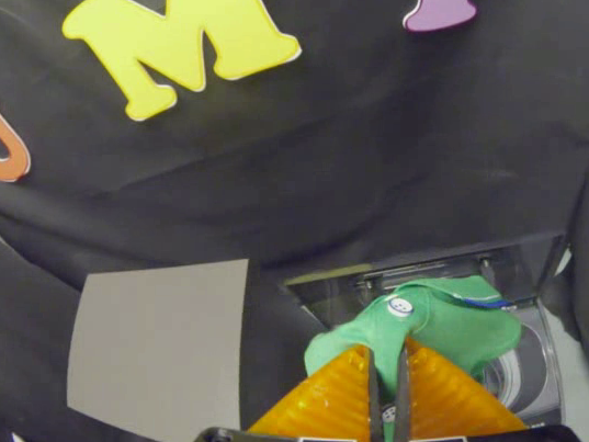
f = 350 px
For this image, is the camera closer to the surface at [239, 214] or not, when compared with the small washing machine at [531, 373]? Yes or no? Answer: No.
Which one's nearer, the surface at [462, 7] or the surface at [252, 224]? Answer: The surface at [462, 7].
What's the depth to the surface at [358, 2]? Round it. Answer: 0.45 m.
How much farther off is the surface at [213, 257] than the surface at [222, 317]? Round it. Answer: 0.65 m.
I'd like the distance from the camera to the surface at [471, 226]. Round it. Answer: 1.02 m.
what is distance between the small washing machine at [531, 373] and the surface at [239, 214]
Round it. Answer: 0.78 m.
How far apart are the surface at [252, 224] and the surface at [358, 2] in real space, point to point? Round it. Answer: 0.69 m.
